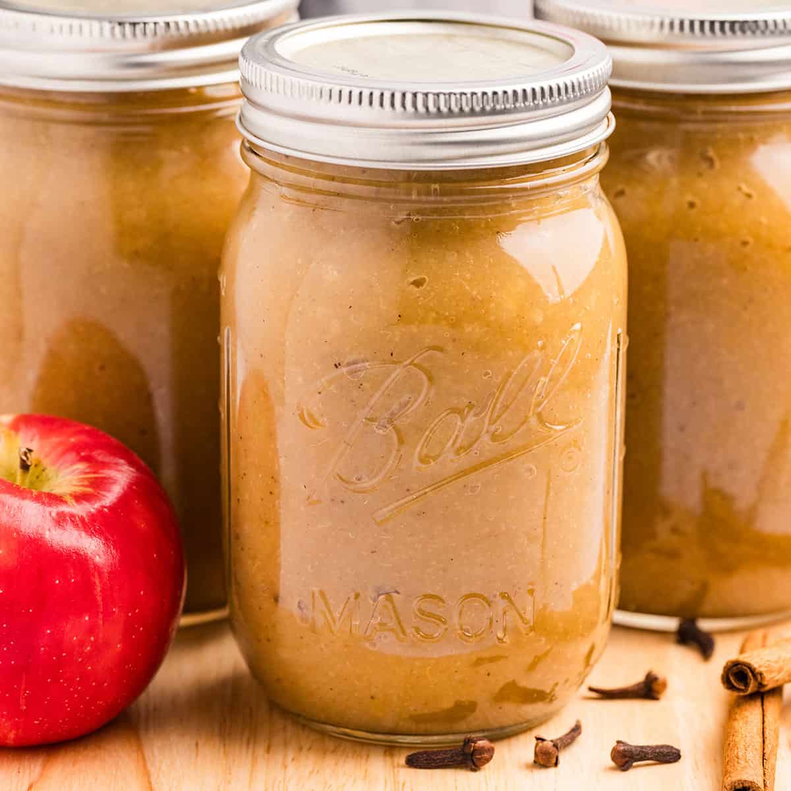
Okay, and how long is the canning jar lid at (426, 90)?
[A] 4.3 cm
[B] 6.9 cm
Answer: [B] 6.9 cm
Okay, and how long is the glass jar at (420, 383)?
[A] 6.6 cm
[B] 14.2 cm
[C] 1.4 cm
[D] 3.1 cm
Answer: [B] 14.2 cm
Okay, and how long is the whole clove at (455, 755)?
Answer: 1.8 cm
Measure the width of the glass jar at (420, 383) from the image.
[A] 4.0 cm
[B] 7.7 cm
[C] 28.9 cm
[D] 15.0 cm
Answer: [B] 7.7 cm
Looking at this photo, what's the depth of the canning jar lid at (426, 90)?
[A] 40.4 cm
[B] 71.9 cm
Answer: [A] 40.4 cm
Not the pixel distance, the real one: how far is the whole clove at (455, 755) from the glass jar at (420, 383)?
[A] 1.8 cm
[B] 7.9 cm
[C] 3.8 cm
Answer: [B] 7.9 cm
